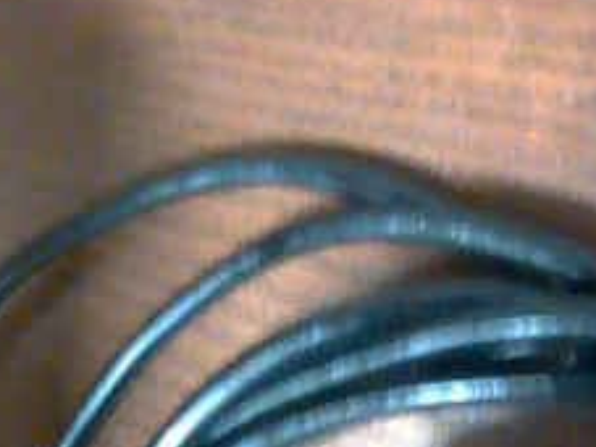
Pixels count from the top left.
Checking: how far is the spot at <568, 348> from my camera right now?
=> 0.093 m
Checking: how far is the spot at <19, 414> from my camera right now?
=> 0.152 m
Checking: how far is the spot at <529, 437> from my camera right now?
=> 0.099 m
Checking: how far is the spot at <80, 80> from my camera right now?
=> 0.150 m
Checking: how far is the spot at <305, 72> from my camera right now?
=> 0.124 m
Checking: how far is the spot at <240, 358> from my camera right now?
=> 0.117 m
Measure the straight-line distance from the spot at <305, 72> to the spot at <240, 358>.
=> 0.041 m
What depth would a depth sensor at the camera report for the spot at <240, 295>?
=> 0.127 m
